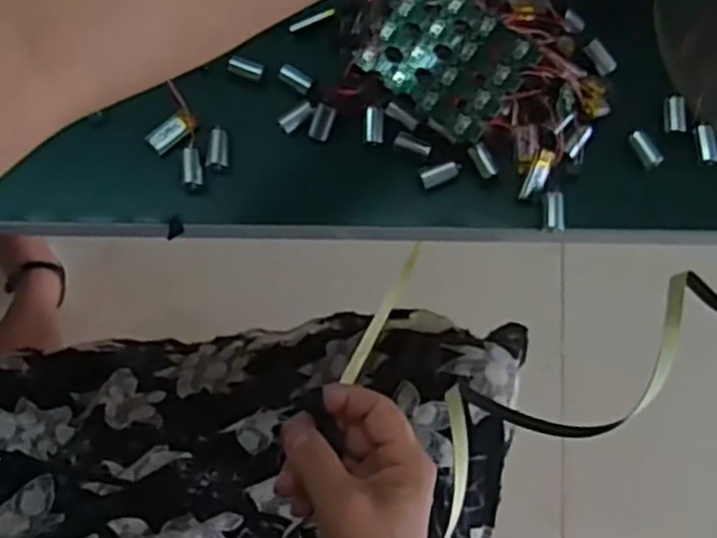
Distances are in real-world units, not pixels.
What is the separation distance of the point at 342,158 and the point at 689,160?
0.570ft

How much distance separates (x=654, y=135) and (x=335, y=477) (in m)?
0.228

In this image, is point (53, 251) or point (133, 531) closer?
point (133, 531)

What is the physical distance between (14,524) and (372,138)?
1.236ft

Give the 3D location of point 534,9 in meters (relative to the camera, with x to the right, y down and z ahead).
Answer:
(0.090, -0.132, 0.387)

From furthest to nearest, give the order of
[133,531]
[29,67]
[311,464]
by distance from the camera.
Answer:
[133,531], [311,464], [29,67]

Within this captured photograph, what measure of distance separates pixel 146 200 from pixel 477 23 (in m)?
0.186

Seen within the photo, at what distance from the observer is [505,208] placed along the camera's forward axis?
1.254ft

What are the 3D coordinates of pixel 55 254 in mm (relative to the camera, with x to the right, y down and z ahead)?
(-407, -20, 1066)

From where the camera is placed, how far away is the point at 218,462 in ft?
1.989

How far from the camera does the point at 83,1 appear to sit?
215mm

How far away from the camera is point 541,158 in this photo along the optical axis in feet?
1.229

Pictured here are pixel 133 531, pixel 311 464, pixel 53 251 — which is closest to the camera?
pixel 311 464

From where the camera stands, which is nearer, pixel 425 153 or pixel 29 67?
pixel 29 67

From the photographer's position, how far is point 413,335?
0.690 m

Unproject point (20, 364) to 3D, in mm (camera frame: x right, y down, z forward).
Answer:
(-317, 89, 749)

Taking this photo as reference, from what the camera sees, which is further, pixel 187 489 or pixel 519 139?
pixel 187 489

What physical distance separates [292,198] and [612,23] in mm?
192

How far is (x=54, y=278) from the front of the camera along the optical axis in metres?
1.049

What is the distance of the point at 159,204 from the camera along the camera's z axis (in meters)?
0.397

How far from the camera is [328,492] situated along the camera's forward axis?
363mm

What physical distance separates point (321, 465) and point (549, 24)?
24.5 centimetres

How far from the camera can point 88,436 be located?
667mm
